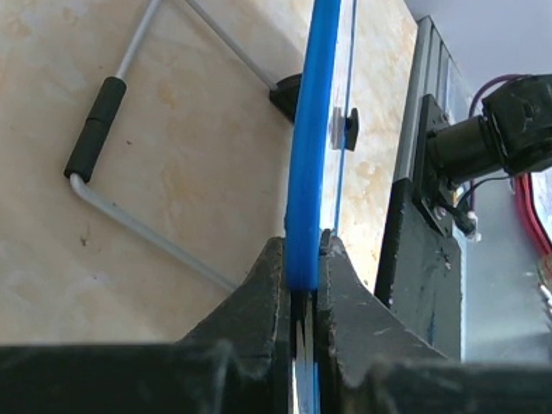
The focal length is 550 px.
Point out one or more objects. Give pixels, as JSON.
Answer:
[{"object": "bent wire stand", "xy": [96, 131]}]

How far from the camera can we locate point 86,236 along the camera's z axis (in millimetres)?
219

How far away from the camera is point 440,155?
1.837 ft

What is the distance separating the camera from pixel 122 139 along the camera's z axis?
25.0 centimetres

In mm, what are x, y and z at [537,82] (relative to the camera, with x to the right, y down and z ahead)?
(246, -117, 497)

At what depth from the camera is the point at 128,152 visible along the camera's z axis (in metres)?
0.250

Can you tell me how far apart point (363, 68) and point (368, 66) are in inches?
0.76

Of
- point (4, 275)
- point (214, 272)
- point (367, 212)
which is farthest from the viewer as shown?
point (367, 212)

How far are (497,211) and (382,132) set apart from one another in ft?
1.154

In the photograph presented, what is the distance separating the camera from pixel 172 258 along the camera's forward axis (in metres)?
0.253

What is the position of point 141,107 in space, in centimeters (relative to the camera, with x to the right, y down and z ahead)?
(-6.5, -4.8, 26.4)

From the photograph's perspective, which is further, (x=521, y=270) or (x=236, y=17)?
(x=521, y=270)

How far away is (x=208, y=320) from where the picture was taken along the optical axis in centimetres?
9.2

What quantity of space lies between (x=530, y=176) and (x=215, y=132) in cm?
77.6

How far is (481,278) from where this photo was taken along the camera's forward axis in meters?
0.610

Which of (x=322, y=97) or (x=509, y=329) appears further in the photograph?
(x=509, y=329)

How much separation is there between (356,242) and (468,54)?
564mm

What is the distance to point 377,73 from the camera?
550 mm
